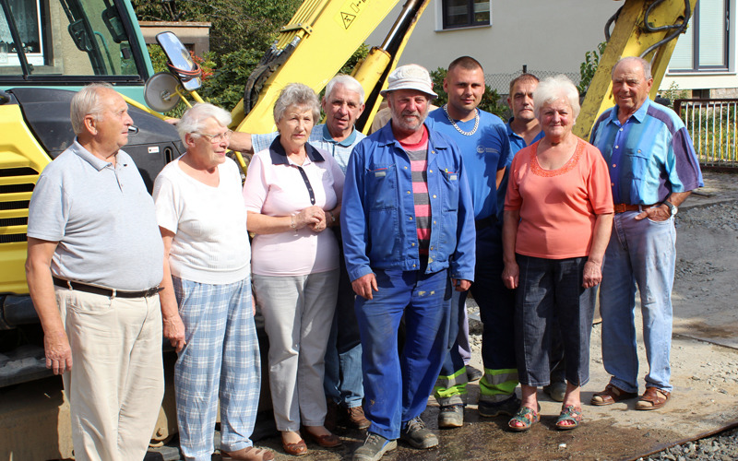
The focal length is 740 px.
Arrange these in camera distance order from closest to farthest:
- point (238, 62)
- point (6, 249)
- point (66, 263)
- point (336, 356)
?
point (66, 263) < point (6, 249) < point (336, 356) < point (238, 62)

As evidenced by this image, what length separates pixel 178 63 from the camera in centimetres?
464

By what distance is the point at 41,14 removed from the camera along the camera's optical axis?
453cm

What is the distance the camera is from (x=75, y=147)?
3.12 meters

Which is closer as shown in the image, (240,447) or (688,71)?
(240,447)

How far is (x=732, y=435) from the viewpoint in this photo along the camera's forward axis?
13.2 ft

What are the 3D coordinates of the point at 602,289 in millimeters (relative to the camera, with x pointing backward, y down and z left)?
(-4535, 358, -1430)

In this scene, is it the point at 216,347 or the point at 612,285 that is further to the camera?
the point at 612,285

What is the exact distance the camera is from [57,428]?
3.69 metres

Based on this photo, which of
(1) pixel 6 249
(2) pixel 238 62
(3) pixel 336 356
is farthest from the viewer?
(2) pixel 238 62

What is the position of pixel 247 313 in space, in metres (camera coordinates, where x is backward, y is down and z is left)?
(-3.78, 0.43, 0.62)

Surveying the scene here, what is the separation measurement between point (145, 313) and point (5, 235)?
0.92 metres

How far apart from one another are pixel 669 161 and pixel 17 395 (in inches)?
149

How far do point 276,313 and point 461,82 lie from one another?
1.69 m

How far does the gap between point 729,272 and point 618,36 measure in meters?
3.01

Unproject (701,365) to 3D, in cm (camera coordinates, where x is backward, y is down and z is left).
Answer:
(-509, 93, -228)

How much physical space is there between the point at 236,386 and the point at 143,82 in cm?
233

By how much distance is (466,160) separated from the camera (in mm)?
4277

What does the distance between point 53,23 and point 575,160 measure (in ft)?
10.7

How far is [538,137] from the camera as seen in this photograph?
15.0 feet

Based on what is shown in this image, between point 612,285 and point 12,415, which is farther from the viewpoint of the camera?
point 612,285

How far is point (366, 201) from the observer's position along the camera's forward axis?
154 inches

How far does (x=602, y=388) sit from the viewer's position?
15.8 feet
